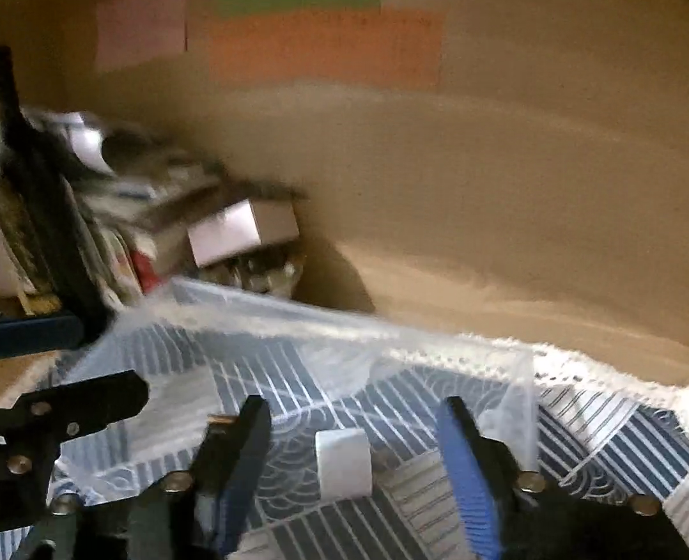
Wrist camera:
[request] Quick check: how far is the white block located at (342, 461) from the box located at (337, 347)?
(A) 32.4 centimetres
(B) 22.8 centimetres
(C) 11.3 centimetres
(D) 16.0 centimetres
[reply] C
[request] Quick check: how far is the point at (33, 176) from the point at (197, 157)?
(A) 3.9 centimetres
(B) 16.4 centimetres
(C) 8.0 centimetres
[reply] B
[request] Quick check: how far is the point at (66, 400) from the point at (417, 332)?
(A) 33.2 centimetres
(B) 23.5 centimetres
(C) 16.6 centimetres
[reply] B
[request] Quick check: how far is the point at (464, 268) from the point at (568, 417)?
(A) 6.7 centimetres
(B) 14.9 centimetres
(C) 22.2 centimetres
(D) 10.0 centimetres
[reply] B
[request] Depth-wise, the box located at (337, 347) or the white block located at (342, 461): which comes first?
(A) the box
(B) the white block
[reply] B
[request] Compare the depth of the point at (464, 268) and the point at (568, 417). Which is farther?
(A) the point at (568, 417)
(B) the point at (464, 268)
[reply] B
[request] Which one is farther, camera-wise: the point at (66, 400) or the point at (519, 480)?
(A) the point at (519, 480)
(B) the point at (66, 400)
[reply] B
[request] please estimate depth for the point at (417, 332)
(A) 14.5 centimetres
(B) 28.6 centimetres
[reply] B
